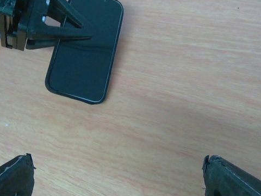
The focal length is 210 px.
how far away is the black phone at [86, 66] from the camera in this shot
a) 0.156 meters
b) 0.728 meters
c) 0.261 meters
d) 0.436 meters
c

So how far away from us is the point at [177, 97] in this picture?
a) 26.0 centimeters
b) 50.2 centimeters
a

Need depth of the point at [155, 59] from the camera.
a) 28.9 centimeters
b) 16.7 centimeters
a

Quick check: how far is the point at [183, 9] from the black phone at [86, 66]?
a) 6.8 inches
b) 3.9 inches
a

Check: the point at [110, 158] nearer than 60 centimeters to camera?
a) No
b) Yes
b

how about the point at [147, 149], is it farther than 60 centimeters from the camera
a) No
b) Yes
a

